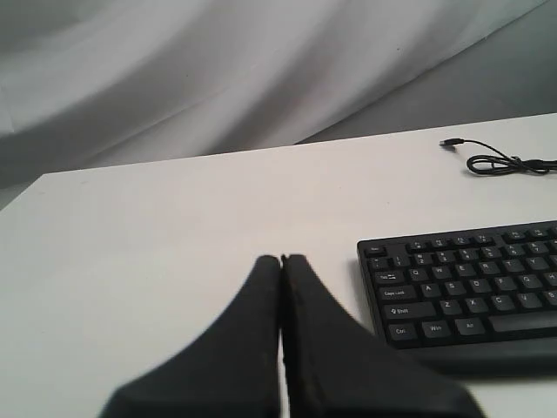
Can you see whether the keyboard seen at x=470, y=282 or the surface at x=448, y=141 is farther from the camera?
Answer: The surface at x=448, y=141.
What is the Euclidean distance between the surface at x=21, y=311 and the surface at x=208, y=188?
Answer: 10.2 inches.
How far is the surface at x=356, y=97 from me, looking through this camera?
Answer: 36.6 inches.
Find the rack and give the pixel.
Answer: Rack not visible.
